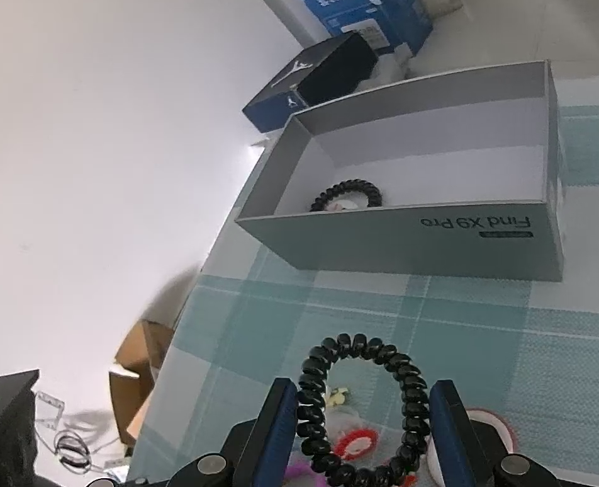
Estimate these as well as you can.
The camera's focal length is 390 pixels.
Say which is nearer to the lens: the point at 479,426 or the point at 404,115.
The point at 479,426.

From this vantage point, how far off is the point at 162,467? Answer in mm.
263 mm.

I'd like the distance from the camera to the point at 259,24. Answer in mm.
1141 mm.

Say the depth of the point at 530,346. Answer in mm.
150 mm.

